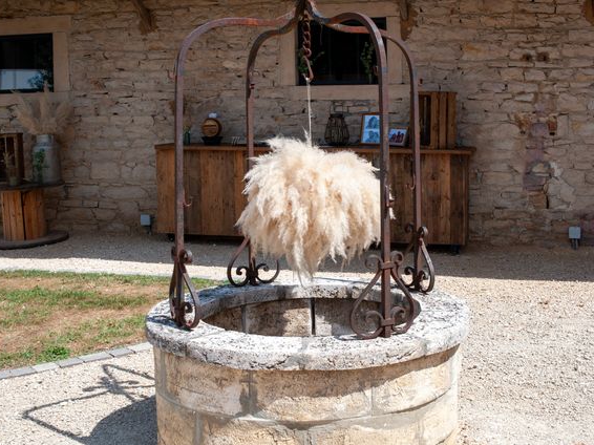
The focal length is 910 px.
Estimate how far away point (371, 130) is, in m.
9.281
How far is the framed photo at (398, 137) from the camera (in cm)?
921.9
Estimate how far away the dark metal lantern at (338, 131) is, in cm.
932.0
